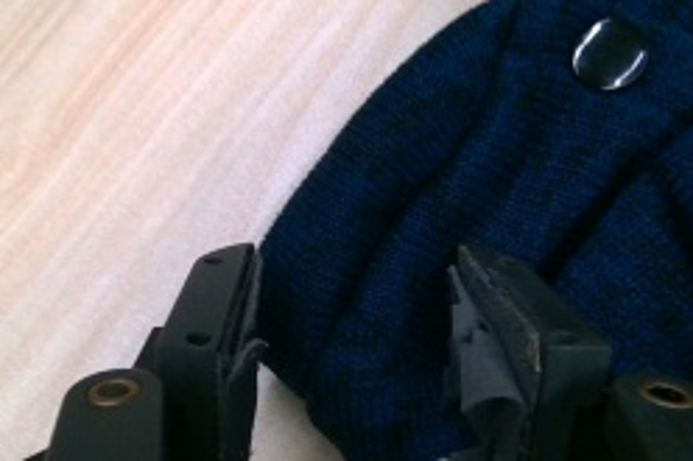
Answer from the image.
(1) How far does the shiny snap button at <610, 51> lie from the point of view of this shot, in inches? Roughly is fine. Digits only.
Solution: 4
